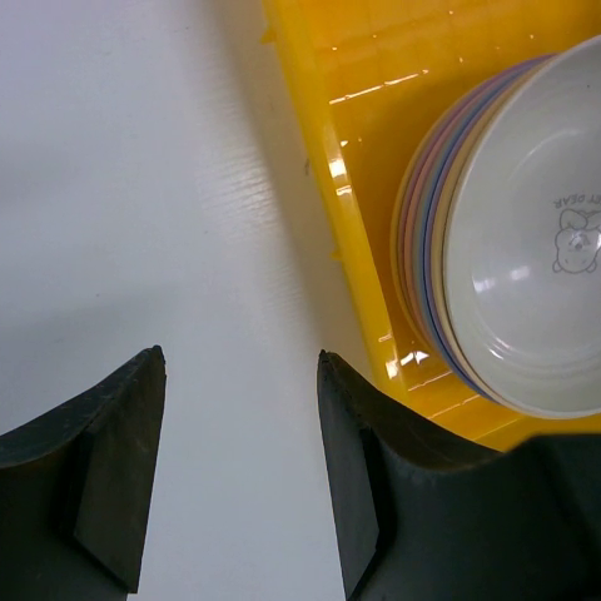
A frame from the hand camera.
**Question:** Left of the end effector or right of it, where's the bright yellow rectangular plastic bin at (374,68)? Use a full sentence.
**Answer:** The lateral correction needed for the bright yellow rectangular plastic bin at (374,68) is to the right.

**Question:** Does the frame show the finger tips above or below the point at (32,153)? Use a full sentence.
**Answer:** The finger tips appear below the point at (32,153) in the frame.

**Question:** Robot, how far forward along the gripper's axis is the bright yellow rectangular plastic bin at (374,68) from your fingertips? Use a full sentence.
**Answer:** The approach depth from the fingertips to the bright yellow rectangular plastic bin at (374,68) is about 20.8 centimeters.

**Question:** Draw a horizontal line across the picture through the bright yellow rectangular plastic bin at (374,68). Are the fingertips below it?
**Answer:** Yes.

